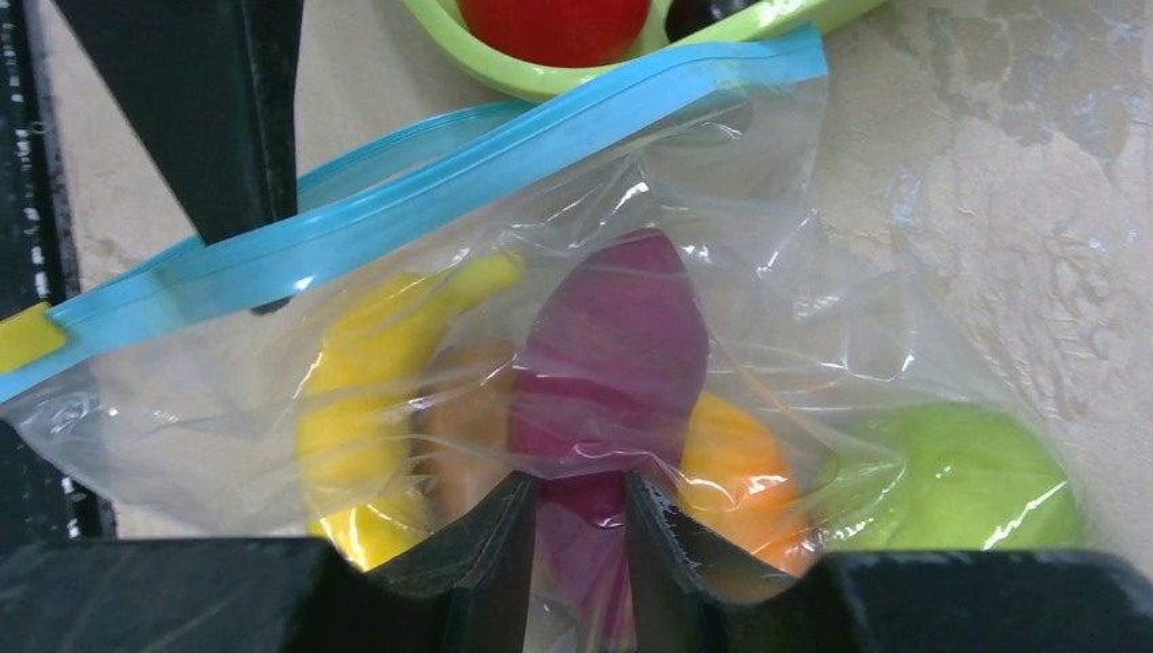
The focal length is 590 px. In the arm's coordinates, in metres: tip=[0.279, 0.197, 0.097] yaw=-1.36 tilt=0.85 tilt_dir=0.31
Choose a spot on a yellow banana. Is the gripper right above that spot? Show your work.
Yellow banana: at (382, 340)
Going straight down, the gripper lands at: (602, 449)
Offset right in the image ≈ -0.068 m
Offset up in the image ≈ 0.039 m
Image right, in the arm's axes = (cos(yaw), sin(yaw)) = (cos(-1.36), sin(-1.36)) = (0.209, -0.978)
Image up, in the arm's axes = (-sin(yaw), cos(yaw)) = (0.978, 0.209)
Move = offset right × image right + offset up × image up = -0.068 × (0.209, -0.978) + 0.039 × (0.978, 0.209) = (0.024, 0.075) m
New position = tip + move = (0.279, 0.197) + (0.024, 0.075) = (0.303, 0.272) m
Length of the move = √(0.024² + 0.075²) = 0.079 m
Lined up (within 0.02 m)? 0.079 ≥ 0.02, so no
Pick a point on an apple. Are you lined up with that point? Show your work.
Apple: at (974, 493)
Going straight down, the gripper lands at: (602, 449)
Offset right in the image ≈ 0.136 m
Offset up in the image ≈ -0.014 m
Image right, in the arm's axes = (cos(yaw), sin(yaw)) = (cos(-1.36), sin(-1.36)) = (0.209, -0.978)
Image up, in the arm's axes = (-sin(yaw), cos(yaw)) = (0.978, 0.209)
Move = offset right × image right + offset up × image up = 0.136 × (0.209, -0.978) + (-0.014) × (0.978, 0.209) = (0.015, -0.136) m
New position = tip + move = (0.279, 0.197) + (0.015, -0.136) = (0.294, 0.061) m
Length of the move = √(0.015² + (-0.136)²) = 0.137 m
Lined up (within 0.02 m)? 0.137 ≥ 0.02, so no
